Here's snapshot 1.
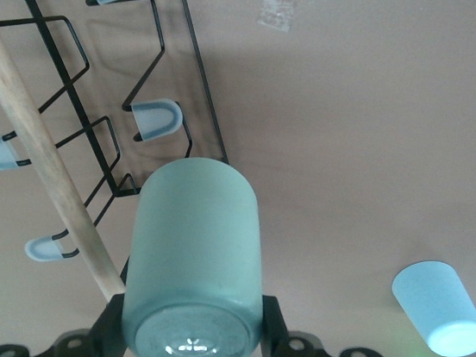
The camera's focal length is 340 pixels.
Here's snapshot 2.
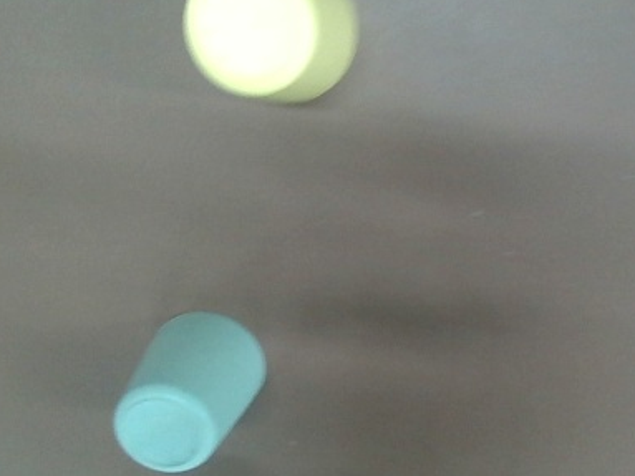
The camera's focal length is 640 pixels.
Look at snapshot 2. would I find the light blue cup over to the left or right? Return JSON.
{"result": "left"}
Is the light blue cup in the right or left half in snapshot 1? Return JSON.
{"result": "right"}
